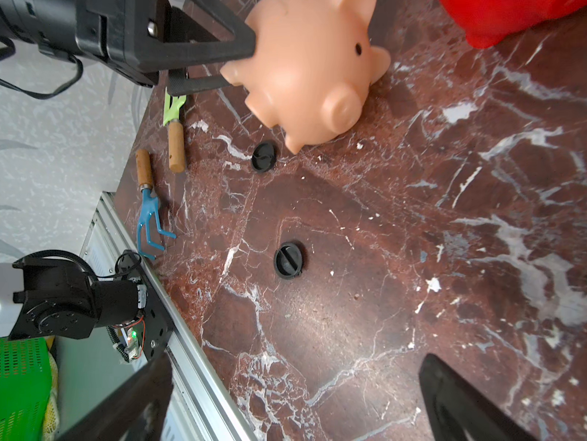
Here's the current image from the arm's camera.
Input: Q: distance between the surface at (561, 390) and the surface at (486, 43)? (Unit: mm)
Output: approx. 218mm
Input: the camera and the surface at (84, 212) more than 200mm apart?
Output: yes
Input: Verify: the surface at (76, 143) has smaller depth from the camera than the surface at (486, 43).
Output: no
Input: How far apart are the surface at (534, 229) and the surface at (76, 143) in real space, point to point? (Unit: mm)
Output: approx. 727mm
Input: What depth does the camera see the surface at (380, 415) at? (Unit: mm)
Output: approx. 192mm
